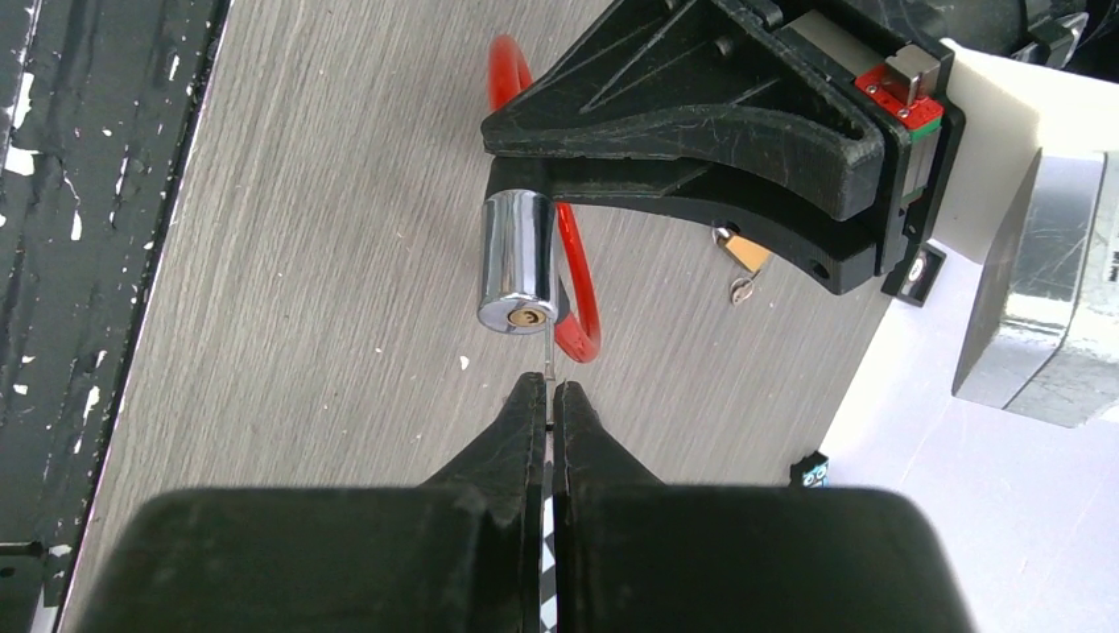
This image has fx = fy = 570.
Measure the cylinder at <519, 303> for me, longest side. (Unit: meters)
0.045 meters

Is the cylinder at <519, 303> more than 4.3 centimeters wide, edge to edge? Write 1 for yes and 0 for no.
0

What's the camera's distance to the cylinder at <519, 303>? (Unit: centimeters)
16.7 centimeters

